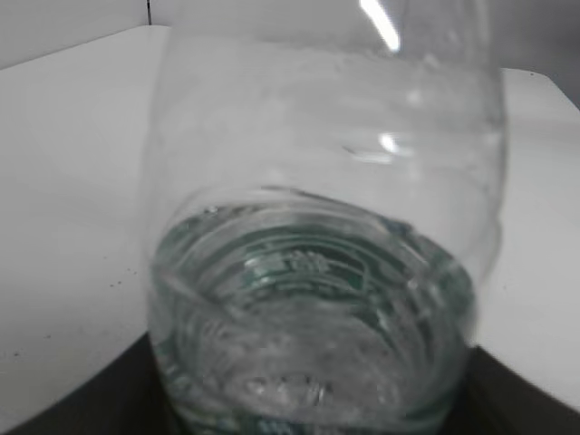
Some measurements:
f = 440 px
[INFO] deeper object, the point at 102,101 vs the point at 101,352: the point at 102,101
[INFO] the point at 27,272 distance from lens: 8 inches
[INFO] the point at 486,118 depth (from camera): 17 inches
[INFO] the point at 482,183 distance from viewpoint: 13 inches
